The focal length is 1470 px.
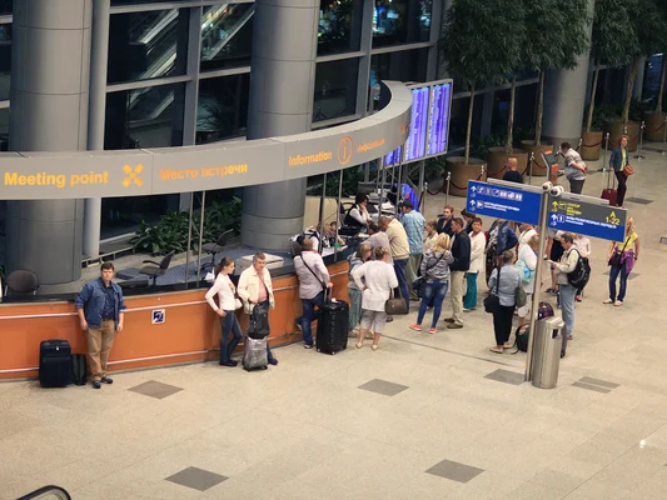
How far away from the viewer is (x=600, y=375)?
18.9 metres

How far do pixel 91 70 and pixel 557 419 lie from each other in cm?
946

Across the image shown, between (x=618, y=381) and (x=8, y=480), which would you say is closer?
(x=8, y=480)

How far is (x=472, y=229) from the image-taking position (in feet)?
70.1

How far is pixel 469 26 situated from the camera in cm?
2955

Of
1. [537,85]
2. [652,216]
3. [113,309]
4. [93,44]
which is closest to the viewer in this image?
[113,309]

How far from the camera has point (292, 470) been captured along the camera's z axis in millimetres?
14989

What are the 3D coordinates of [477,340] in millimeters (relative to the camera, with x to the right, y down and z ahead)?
(1959, 1235, 20063)

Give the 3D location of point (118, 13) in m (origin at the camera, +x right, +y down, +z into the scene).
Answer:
(-3.38, -3.72, 23.10)

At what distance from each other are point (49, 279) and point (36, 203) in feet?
3.76

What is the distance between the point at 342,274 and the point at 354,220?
2614mm

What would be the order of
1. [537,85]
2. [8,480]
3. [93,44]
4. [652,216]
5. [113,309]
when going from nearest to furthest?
[8,480], [113,309], [93,44], [652,216], [537,85]

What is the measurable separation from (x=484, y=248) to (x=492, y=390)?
14.1 ft

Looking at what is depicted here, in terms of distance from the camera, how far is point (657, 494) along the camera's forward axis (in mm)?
14957

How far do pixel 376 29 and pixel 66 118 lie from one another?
10.9 meters

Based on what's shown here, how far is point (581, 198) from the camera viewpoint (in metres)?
18.0

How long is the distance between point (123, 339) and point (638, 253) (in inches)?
411

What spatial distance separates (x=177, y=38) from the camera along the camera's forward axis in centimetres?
2484

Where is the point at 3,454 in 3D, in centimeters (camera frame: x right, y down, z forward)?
(-337, 209, 1500)

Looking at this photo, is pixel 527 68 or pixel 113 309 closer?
pixel 113 309

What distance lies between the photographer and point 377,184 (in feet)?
79.3

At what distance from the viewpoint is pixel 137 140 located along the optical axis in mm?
24490

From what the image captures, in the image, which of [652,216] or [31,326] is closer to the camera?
[31,326]
